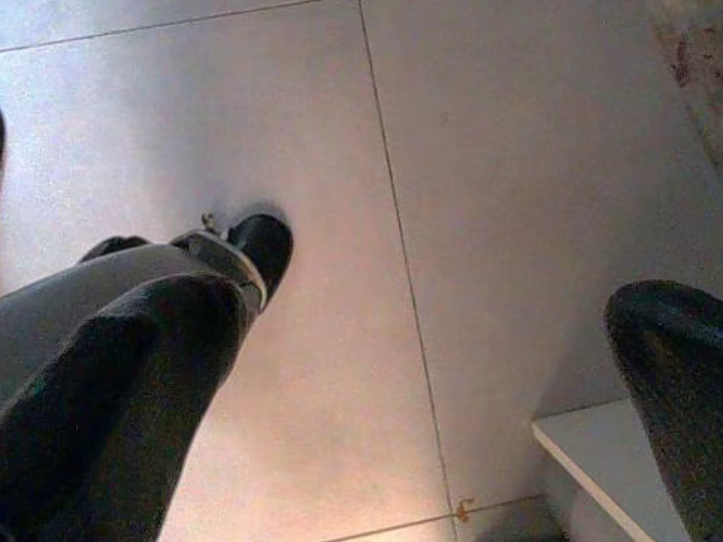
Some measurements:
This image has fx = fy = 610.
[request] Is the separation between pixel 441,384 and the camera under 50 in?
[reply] yes
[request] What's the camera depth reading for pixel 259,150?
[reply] about 24.0 in
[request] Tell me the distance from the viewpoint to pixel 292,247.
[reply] about 24.5 in
